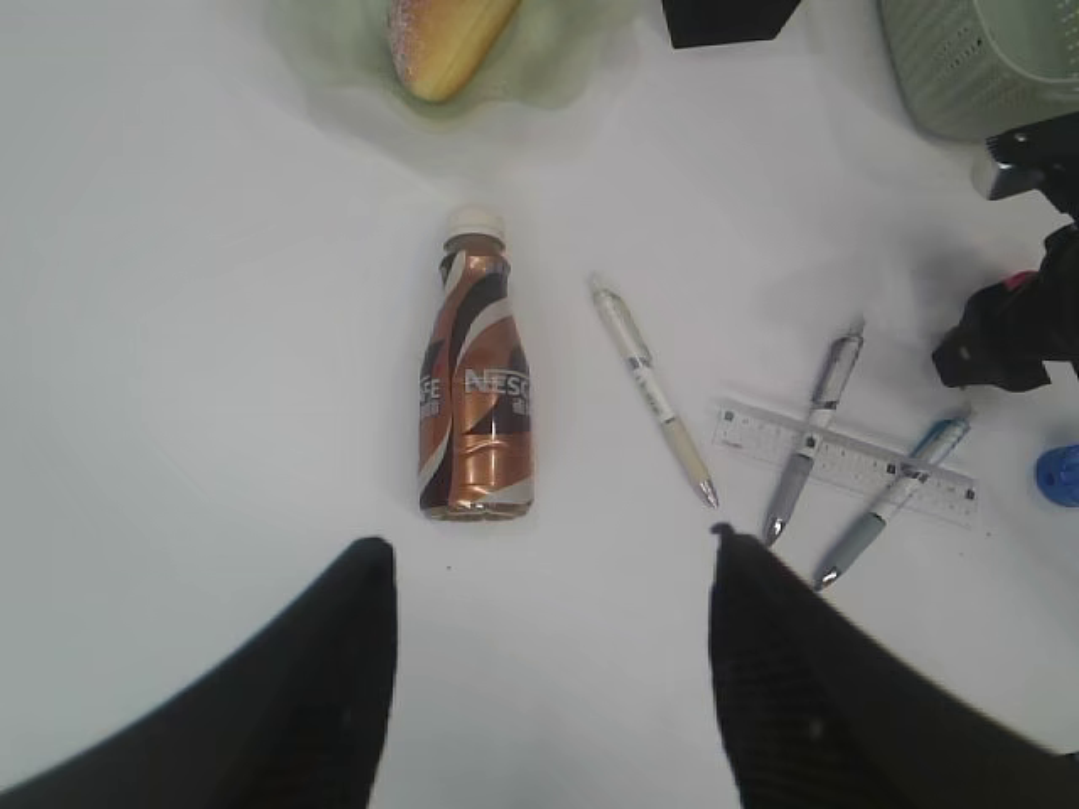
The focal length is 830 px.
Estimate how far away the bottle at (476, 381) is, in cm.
43.9
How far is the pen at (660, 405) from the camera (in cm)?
47.4
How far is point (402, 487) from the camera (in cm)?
44.2
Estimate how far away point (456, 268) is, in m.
0.43
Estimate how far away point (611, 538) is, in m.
0.46
